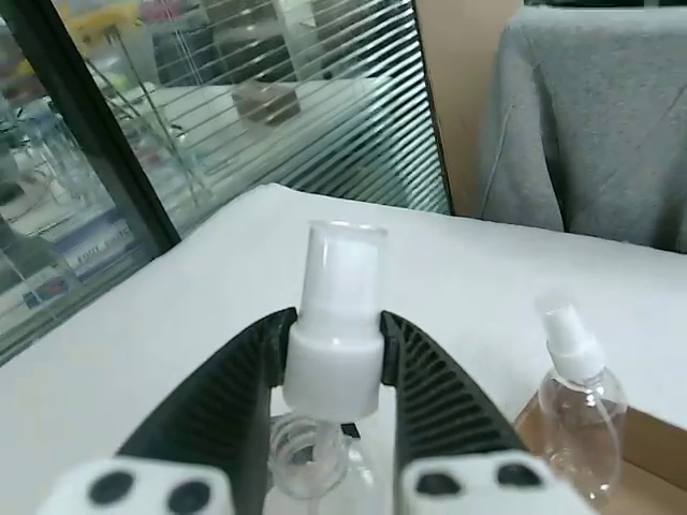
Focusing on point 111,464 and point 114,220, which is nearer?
point 111,464

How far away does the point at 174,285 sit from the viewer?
59.7cm

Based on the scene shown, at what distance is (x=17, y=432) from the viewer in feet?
1.510

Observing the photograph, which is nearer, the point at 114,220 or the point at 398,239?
the point at 398,239

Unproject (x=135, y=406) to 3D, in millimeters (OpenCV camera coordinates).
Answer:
(-199, 136, 448)

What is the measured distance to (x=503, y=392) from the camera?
1.204 ft

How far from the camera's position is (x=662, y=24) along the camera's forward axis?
366 mm

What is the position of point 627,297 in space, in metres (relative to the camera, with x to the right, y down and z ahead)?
(0.233, 0.034, 0.412)

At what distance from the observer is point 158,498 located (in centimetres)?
6.7

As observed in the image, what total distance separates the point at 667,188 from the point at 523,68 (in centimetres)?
17.1

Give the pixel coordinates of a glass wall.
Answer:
[87, 215]

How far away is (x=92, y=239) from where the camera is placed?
71.4 cm

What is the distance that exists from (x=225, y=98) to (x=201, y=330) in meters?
0.465

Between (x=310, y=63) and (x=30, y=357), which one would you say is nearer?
(x=30, y=357)

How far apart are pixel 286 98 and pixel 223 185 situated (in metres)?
0.201

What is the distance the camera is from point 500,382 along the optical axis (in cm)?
37.4

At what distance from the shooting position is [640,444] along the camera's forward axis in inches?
11.39

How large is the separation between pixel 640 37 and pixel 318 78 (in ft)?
2.116
